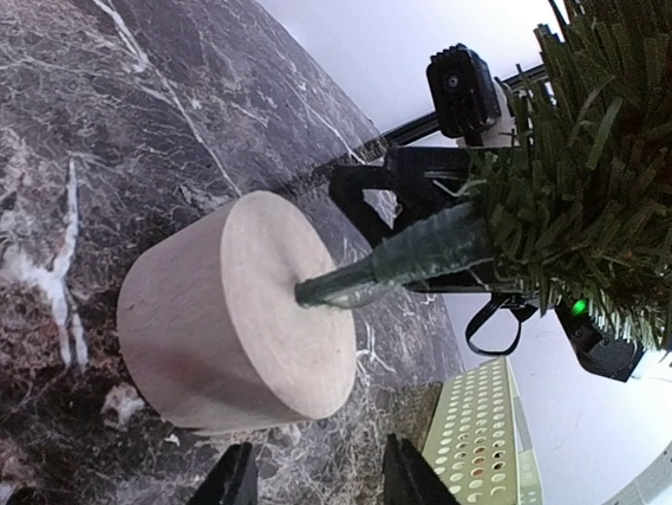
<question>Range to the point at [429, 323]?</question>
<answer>Somewhere near 0.502 metres.</answer>
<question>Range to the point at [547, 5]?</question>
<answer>Somewhere near 0.524 metres.</answer>
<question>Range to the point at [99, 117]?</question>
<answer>Somewhere near 0.135 metres.</answer>
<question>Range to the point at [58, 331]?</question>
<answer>Somewhere near 0.095 metres.</answer>
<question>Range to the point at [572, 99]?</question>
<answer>Somewhere near 0.069 metres.</answer>
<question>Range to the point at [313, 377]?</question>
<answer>Somewhere near 0.119 metres.</answer>
